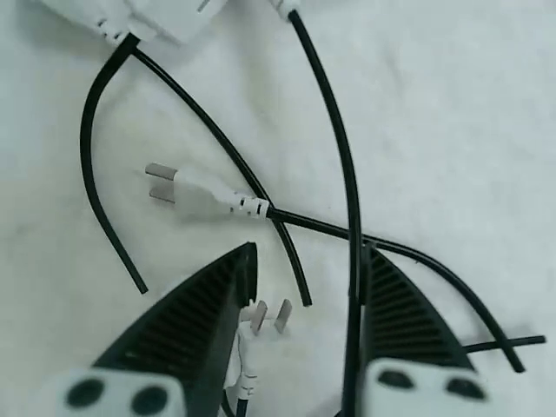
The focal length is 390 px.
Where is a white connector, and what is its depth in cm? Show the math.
Location: (200, 195)
Endpoints: (196, 217), (212, 176)
Size in the image = sqrt((212 - 196)^2 + (217 - 176)^2) = 44 px
Actual size: about 2.1 cm
Distance = focal length * actual size / size in the image = 390 * 2.1 / 44 = 18.6 cm
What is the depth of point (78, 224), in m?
0.188
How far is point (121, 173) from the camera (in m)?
0.178
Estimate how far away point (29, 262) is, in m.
0.197
